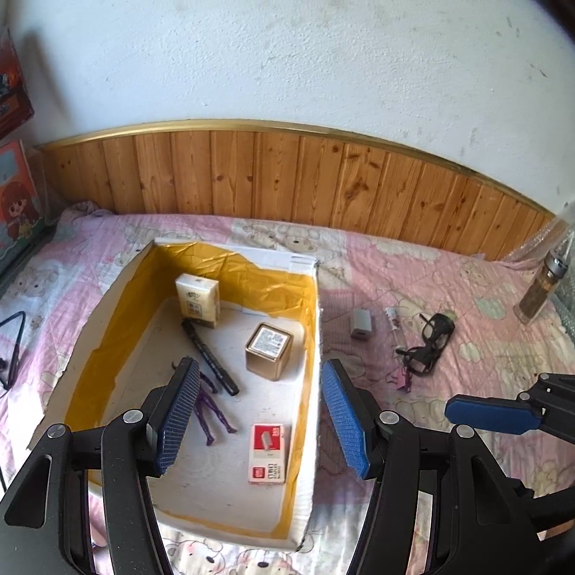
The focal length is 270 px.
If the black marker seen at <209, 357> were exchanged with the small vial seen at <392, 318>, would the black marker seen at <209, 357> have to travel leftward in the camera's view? no
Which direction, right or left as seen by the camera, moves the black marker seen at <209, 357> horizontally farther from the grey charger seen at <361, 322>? left
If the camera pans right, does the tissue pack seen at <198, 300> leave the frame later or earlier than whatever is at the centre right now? earlier
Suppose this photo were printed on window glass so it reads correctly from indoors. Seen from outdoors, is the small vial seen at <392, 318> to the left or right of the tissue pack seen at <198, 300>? left
